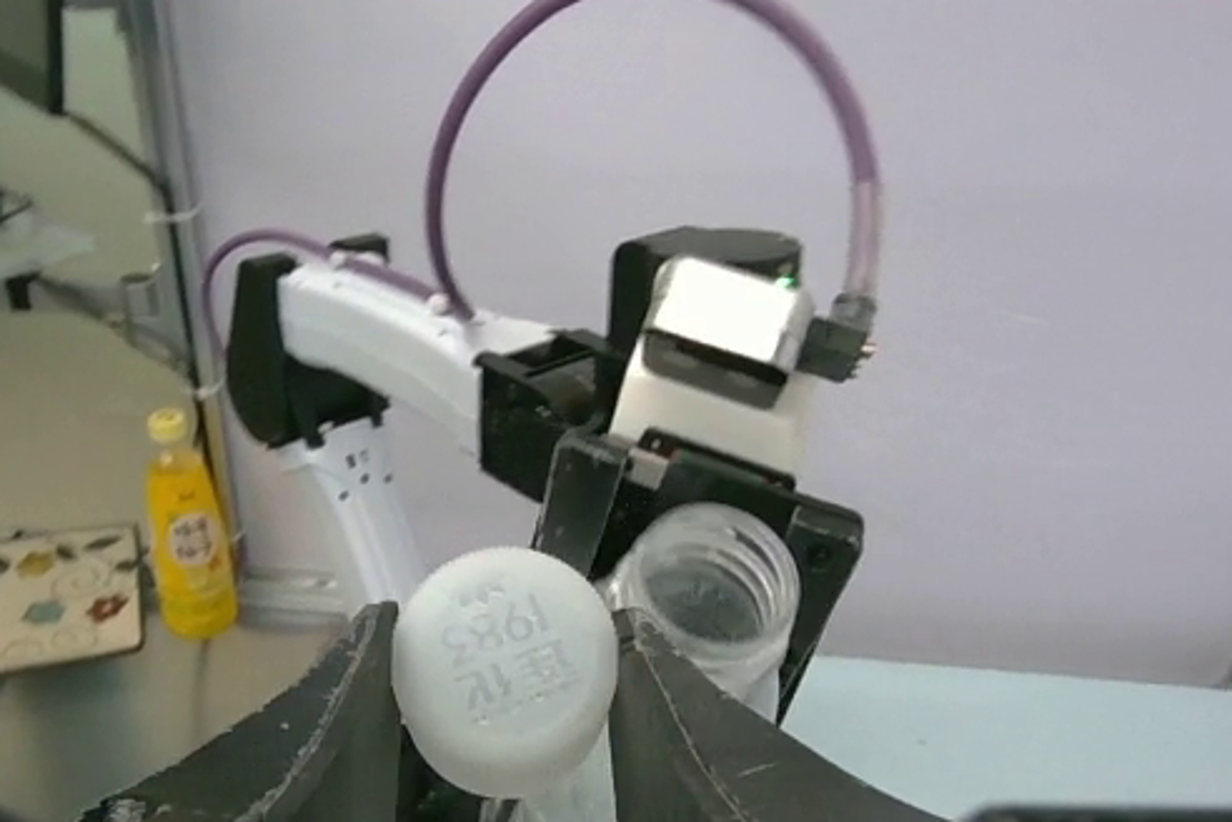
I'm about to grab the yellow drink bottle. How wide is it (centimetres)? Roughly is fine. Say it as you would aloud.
six centimetres

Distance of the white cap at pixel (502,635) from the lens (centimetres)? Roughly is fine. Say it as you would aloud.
fourteen centimetres

